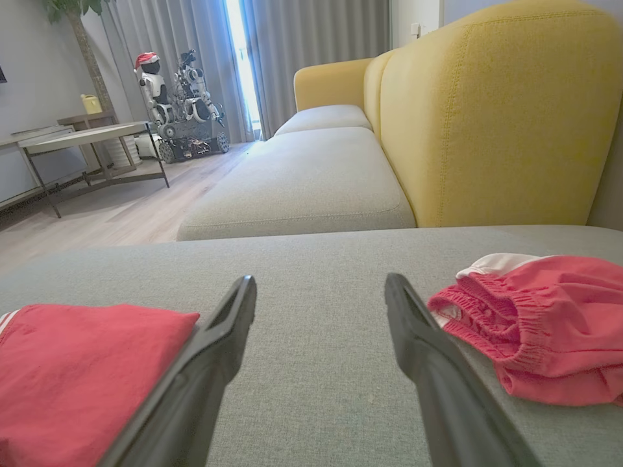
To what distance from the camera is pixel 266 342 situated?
0.977 ft

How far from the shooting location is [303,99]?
2905 millimetres

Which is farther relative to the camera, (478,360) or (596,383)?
(478,360)

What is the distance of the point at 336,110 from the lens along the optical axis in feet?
7.935

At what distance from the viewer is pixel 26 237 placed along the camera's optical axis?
185.2 cm

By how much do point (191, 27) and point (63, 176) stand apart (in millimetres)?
2075

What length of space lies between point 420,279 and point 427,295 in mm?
32

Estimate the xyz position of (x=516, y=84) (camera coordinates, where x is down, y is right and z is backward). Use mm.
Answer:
(-236, 325, -512)

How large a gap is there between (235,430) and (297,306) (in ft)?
0.447

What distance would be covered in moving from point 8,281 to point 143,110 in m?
3.812

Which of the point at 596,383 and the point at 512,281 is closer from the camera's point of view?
the point at 596,383

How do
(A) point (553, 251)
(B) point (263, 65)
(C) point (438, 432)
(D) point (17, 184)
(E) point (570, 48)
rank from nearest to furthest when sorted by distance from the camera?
(C) point (438, 432)
(A) point (553, 251)
(E) point (570, 48)
(D) point (17, 184)
(B) point (263, 65)

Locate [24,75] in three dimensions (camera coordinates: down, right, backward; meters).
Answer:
(-1.231, -2.227, -2.508)

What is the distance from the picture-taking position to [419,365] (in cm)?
7.7

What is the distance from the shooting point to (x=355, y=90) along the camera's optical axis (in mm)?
2739

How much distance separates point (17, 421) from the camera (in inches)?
8.78

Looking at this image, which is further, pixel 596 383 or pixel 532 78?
pixel 532 78

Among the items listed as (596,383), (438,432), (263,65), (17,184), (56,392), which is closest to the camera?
(438,432)

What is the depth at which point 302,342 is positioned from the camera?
292 mm

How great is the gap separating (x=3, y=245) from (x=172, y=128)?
200.0 centimetres

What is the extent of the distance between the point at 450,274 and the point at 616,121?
1.502 ft

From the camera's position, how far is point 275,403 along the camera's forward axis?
0.242 metres

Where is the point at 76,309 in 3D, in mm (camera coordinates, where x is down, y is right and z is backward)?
(81, -251, -333)
